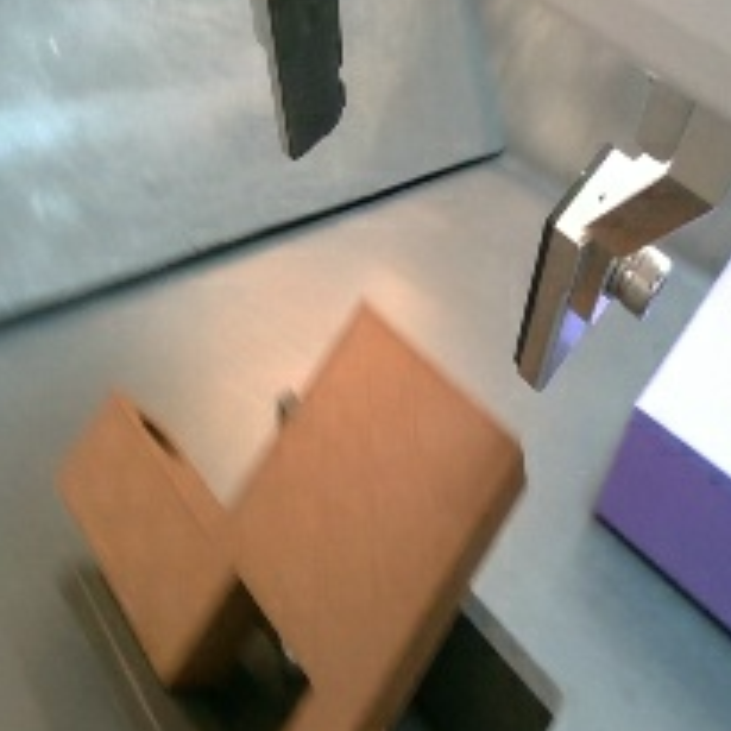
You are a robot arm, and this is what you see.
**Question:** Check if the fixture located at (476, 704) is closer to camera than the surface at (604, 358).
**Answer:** Yes

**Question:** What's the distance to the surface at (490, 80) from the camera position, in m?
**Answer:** Roughly 0.57 m

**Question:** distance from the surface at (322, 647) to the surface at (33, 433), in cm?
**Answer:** Roughly 17 cm

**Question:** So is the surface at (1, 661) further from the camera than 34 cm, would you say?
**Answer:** No

